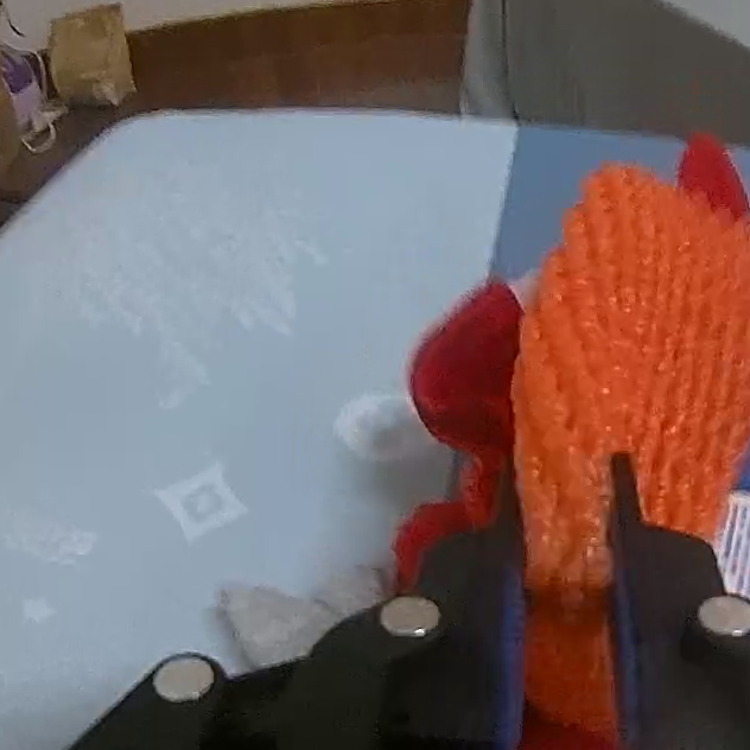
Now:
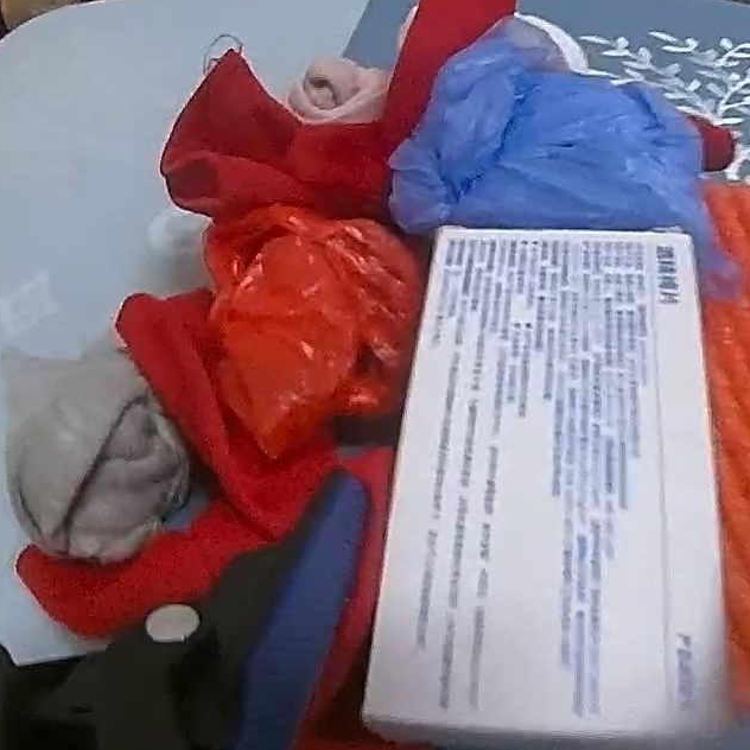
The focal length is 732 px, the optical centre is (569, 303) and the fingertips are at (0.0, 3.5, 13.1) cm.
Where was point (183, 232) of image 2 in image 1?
[380, 429]
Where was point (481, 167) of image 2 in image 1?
out of view
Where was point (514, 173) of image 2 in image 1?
out of view
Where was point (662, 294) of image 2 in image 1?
out of view
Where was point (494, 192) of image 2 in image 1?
out of view
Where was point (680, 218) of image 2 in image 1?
out of view
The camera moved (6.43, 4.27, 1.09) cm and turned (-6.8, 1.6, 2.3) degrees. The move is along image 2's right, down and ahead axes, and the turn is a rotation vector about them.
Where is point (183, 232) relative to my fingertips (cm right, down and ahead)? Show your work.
Same point in image 1: (380, 429)
Lens distortion: too large to triangulate
Depth ≈ 23.0 cm
Right of the camera ≈ -13.5 cm
Down from the camera ≈ -2.5 cm
Offset = (right, down, depth) - fingertips = (-13.5, -2.5, 23.0) - (0.0, 3.5, 13.1) = (-13.5, -6.0, 9.9) cm
Between the fingers? no
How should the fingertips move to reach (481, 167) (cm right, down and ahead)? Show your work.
Same point in image 1: out of view, so can't triangulate
Depth ≈ 17.2 cm
Right of the camera = (x - centre x) · depth / focal length = (481 - 569) · 17.2 / 732 = -2.1 cm
Down from the camera = (y - centre y) · depth / focal length = (167 - 303) · 17.2 / 732 = -3.2 cm
Offset = (right, down, depth) - fingertips = (-2.1, -3.2, 17.2) - (0.0, 3.5, 13.1) = (-2.1, -6.7, 4.1) cm
Between the fingers? no
